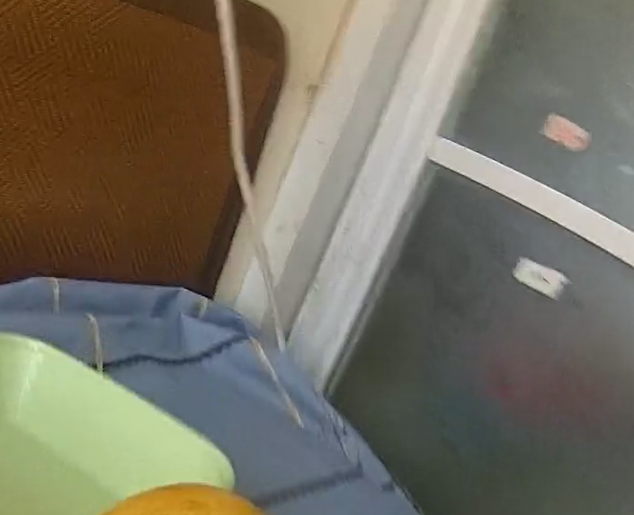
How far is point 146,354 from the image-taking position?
0.506 metres

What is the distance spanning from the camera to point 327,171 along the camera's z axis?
643 mm

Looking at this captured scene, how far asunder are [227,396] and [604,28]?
44.3 centimetres

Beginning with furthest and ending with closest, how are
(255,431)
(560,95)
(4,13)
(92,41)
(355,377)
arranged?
(355,377) → (560,95) → (255,431) → (92,41) → (4,13)

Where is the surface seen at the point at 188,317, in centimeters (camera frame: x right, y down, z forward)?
(-11.0, 5.1, 56.8)

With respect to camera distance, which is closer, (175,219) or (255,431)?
(255,431)

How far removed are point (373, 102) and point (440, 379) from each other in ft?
0.875

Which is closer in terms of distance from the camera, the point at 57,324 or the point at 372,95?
the point at 57,324

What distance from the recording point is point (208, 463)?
31.7 centimetres

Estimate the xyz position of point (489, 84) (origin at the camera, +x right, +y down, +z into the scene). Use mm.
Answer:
(154, -157, 568)

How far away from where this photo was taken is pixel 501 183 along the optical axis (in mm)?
550

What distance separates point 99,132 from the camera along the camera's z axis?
0.472 meters

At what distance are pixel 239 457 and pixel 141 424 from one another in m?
0.114

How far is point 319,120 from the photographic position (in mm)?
649

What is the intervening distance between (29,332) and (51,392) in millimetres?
91

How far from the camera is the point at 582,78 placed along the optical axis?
20.31 inches

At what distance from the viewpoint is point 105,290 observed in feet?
1.716

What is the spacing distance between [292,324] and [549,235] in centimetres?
27.9

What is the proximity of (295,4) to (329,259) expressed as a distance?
0.247 meters

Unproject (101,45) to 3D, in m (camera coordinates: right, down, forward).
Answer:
(-0.141, -0.154, 0.436)

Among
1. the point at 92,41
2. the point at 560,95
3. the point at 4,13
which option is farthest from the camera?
the point at 560,95

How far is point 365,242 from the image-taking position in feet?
2.009

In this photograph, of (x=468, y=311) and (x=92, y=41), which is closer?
(x=92, y=41)
